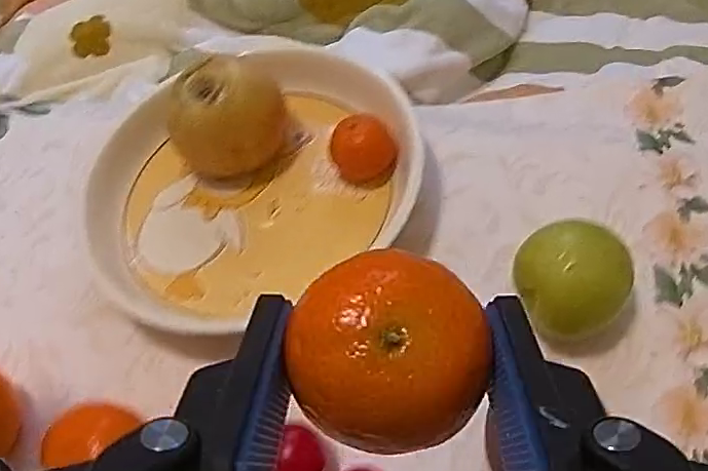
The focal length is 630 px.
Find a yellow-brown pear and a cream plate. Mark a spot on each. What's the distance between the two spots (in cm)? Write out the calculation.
Yellow-brown pear: at (224, 129), depth ≈ 33.5 cm
Cream plate: at (138, 266), depth ≈ 33.6 cm
Difference in the image plane ≈ 9.3 cm
Depth difference = 33.6 - 33.5 = 0.1 cm
Total distance = √(difference in the image plane² + depth difference²) = √(9.3² + 0.1²) = 9.3 cm
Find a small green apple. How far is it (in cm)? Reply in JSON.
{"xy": [574, 277], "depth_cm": 25.8}
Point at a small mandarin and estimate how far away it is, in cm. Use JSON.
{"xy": [364, 147], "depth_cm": 33.9}
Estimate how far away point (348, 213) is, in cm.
34.2
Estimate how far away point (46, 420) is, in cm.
28.2
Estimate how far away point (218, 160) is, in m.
0.346
